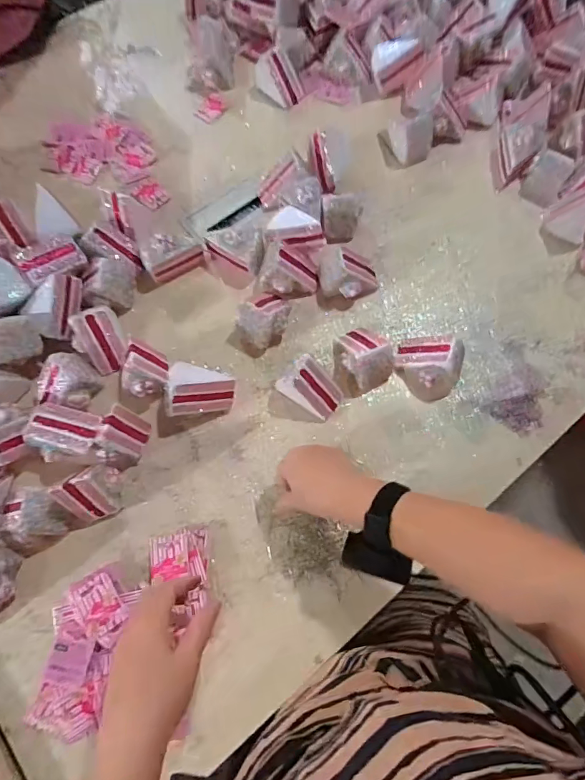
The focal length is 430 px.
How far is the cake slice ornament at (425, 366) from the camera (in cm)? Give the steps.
Opposite edges: (393, 365), (462, 365)
True span ≈ 9.5 cm
Span in the image = 462 - 393 = 69 px
Depth = focal length × true span / span in the image = 430 × 9.5 / 69 = 59.2 cm
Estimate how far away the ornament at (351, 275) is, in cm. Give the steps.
Opposite edges: (318, 272), (375, 272)
True span ≈ 8.4 cm
Span in the image = 375 - 318 = 57 px
Depth = focal length × true span / span in the image = 430 × 8.4 / 57 = 63.4 cm
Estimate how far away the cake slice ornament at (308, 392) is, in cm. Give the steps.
Opposite edges: (288, 371), (330, 417)
True span ≈ 8.5 cm
Span in the image = √((330 - 288)² + (417 - 371)²) = 62 px
Depth = focal length × true span / span in the image = 430 × 8.5 / 62 = 59.0 cm
